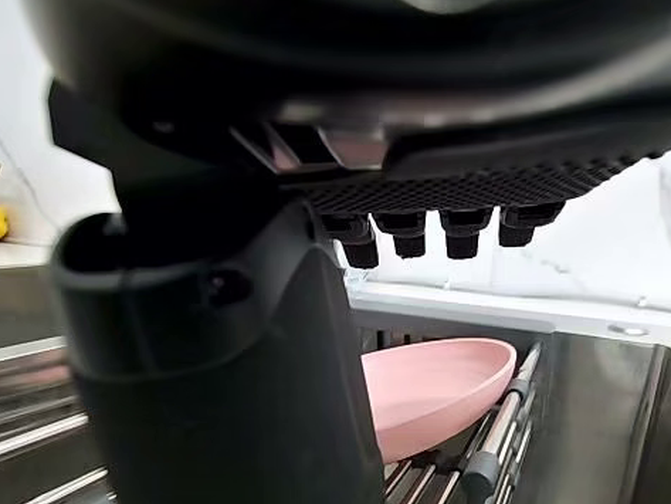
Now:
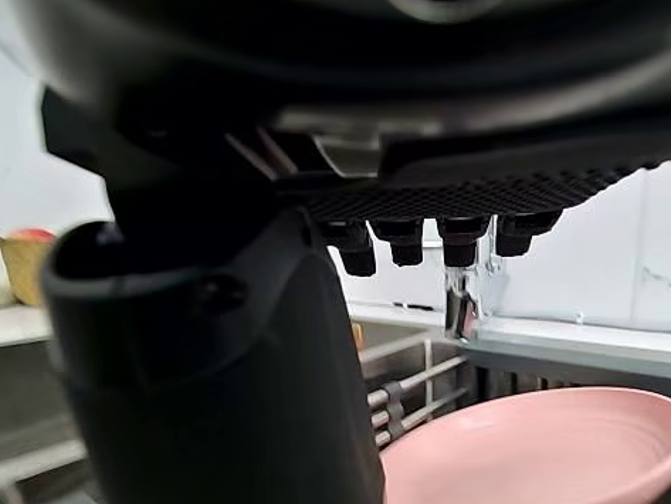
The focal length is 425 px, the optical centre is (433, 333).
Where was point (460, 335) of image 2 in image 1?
hidden
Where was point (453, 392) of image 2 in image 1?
hidden
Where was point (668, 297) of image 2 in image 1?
[520, 264]
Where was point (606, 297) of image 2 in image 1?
[467, 264]
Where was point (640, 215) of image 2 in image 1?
hidden
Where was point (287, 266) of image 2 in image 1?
on the gripper
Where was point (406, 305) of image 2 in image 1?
hidden
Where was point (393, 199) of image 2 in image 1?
on the gripper
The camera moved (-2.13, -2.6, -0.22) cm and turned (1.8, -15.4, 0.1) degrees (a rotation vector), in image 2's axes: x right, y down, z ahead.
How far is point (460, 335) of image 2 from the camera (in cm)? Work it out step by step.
Match in image 1: hidden, so can't triangulate
Depth by eye: about 42.9 cm
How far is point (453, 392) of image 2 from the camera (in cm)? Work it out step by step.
Match in image 1: hidden, so can't triangulate
Depth by eye: about 39.6 cm
